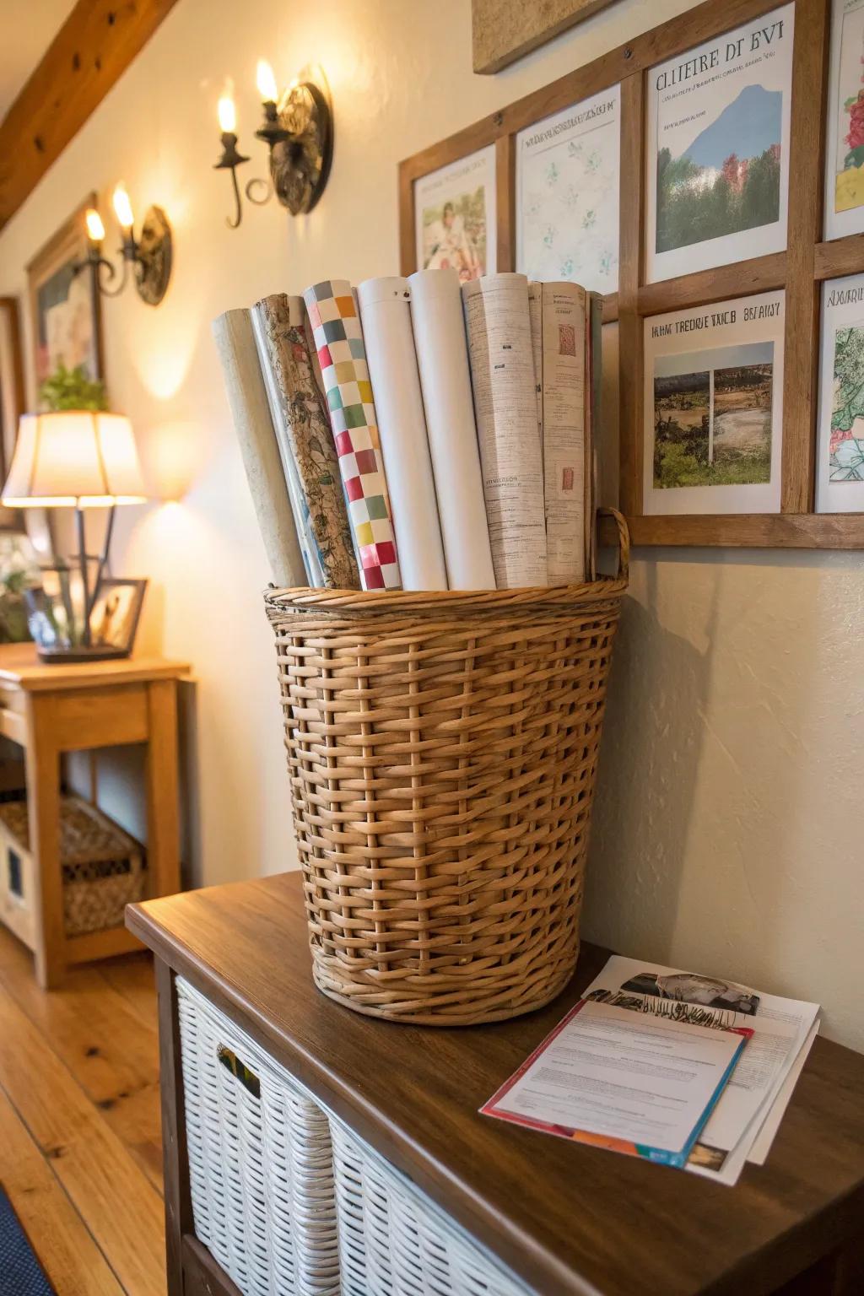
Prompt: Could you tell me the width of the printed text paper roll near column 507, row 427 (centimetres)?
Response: around 4.9 centimetres

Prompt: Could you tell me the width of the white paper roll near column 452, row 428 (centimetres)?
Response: around 4.0 centimetres

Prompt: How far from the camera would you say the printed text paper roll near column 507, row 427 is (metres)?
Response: around 1.221 metres

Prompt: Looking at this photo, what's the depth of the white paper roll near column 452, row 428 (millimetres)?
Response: around 1221 millimetres

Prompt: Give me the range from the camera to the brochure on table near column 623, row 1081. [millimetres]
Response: around 1123 millimetres

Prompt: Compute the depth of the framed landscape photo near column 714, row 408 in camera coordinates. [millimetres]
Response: around 1288 millimetres

